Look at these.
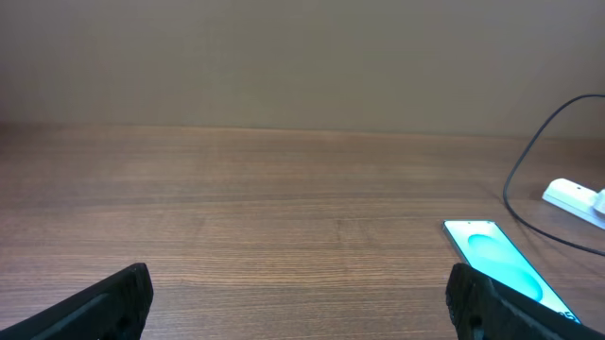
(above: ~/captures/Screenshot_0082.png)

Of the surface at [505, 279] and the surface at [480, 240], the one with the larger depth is the surface at [480, 240].
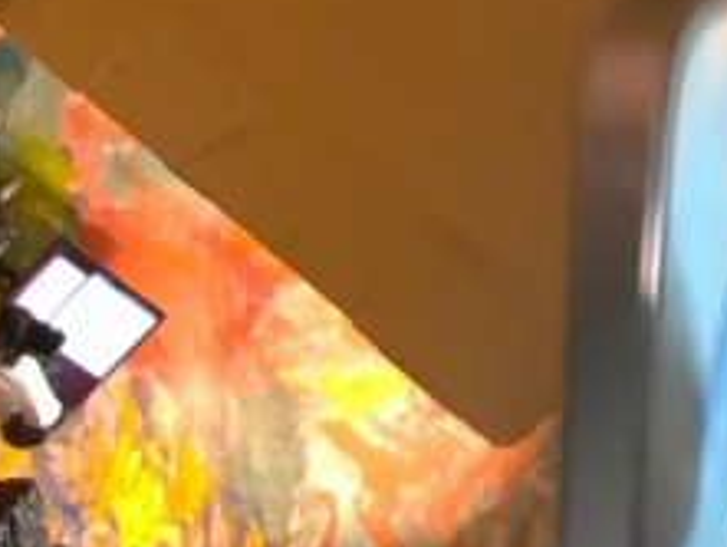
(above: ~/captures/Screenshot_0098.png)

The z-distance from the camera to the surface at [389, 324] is one thousand fifty-four millimetres.
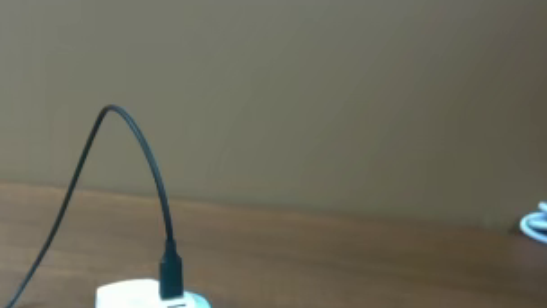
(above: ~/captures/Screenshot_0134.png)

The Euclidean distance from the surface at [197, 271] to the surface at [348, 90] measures two hundred forty-one millimetres.
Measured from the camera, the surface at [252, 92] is six hundred six millimetres away.
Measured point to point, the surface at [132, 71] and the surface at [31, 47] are one hundred six millimetres apart.
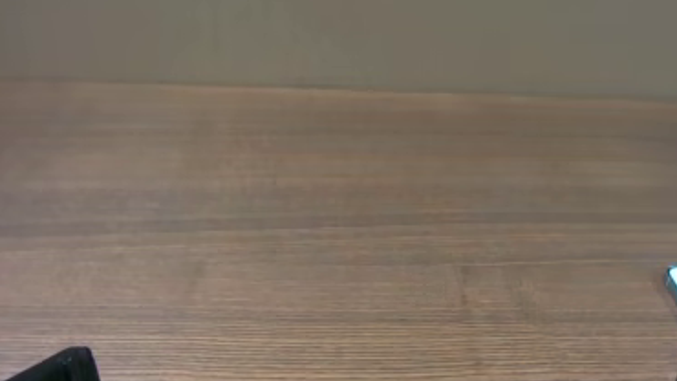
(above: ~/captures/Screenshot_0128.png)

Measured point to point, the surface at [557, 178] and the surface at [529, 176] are twenty-three millimetres apart.
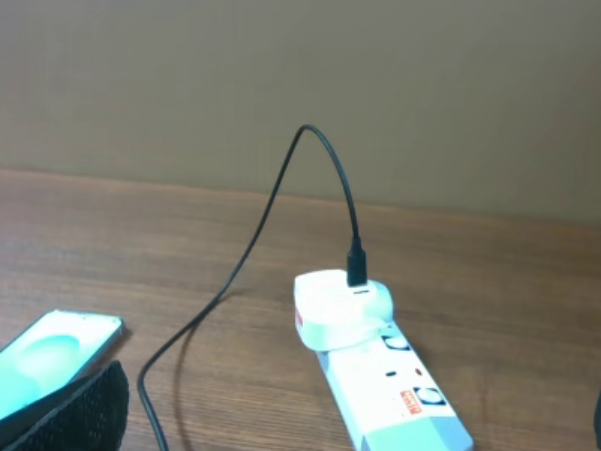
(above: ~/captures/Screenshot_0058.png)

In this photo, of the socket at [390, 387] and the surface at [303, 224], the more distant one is the surface at [303, 224].
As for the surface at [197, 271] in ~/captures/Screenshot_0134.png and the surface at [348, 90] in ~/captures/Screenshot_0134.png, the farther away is the surface at [348, 90] in ~/captures/Screenshot_0134.png.
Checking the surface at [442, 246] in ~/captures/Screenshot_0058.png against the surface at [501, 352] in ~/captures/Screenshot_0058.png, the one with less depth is the surface at [501, 352] in ~/captures/Screenshot_0058.png.
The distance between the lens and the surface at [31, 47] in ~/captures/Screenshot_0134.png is five hundred seventy-seven millimetres.
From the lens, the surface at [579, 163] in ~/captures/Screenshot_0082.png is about five hundred seventy-five millimetres away.
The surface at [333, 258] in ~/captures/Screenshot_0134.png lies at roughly five hundred fifty-two millimetres from the camera.
